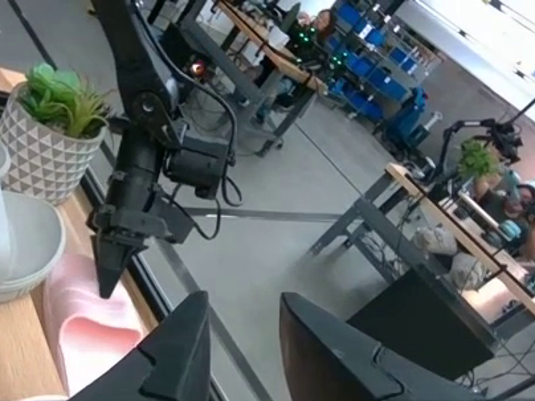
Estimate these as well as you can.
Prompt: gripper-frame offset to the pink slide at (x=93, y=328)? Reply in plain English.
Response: My fingers reach the pink slide at (x=93, y=328) once I move 5.7 inches to the left, 8.3 inches down and 12.3 inches forward.

